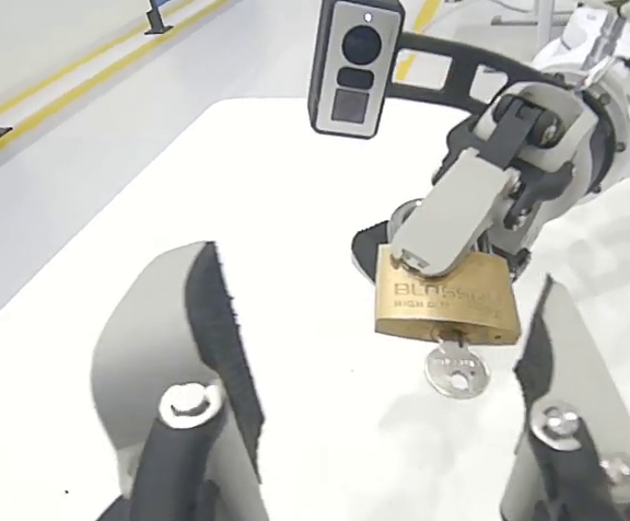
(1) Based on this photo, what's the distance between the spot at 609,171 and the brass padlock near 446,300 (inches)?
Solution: 6.2 inches
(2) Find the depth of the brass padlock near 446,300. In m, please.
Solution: 0.155 meters
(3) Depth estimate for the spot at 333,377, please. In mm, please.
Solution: 352 millimeters
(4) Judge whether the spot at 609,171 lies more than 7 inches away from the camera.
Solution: Yes
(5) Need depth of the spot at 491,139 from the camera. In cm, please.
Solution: 17.8 centimeters
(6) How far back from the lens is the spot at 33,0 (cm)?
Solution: 272.2 centimeters
